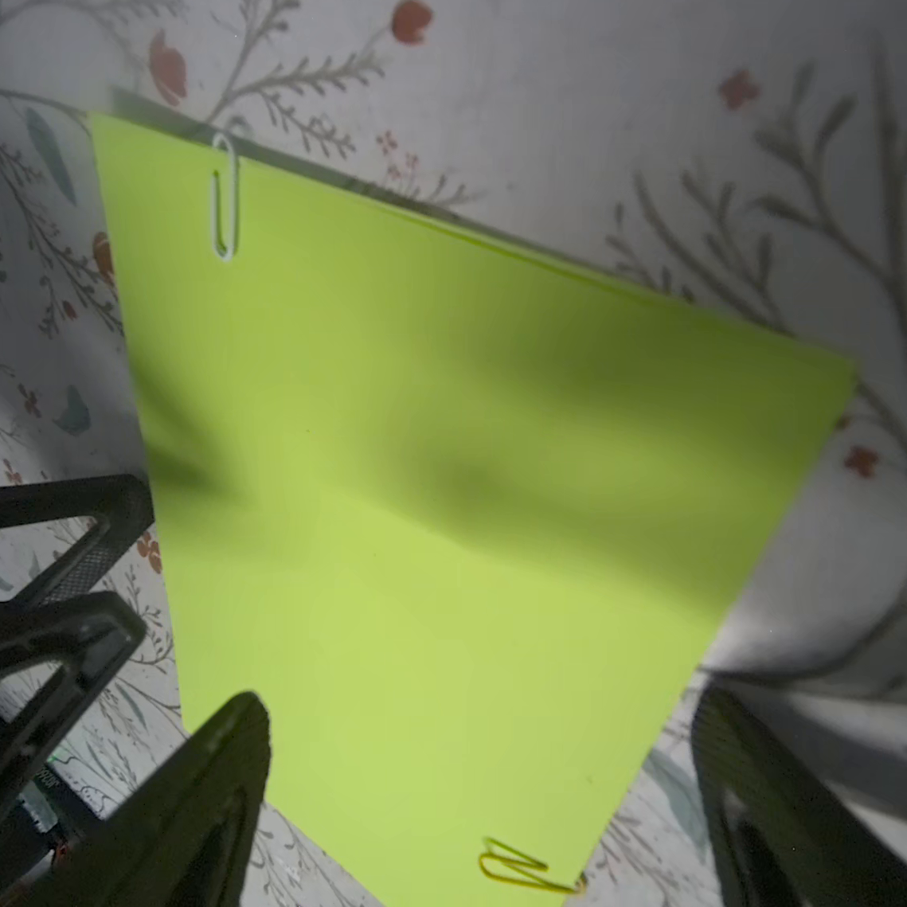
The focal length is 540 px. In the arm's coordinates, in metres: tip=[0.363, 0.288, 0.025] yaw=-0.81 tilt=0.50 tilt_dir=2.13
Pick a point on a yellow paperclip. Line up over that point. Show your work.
Yellow paperclip: pixel (521, 862)
Where the gripper would land: (532, 659)
Gap right in the image ≈ -0.002 m
Gap up in the image ≈ -0.066 m
Image right, in the arm's axes = (cos(yaw), sin(yaw)) = (cos(-0.81), sin(-0.81)) = (0.689, -0.724)
Image up, in the arm's axes = (-sin(yaw), cos(yaw)) = (0.724, 0.689)
Move = gap right × image right + gap up × image up = -0.002 × (0.689, -0.724) + (-0.066) × (0.724, 0.689) = (-0.049, -0.044) m
Goal = tip + move = (0.363, 0.288) + (-0.049, -0.044) = (0.314, 0.244) m
Length of the move = √((-0.049)² + (-0.044)²) = 0.066 m
Lined up already (within 0.02 m)? 0.066 ≥ 0.02, so no
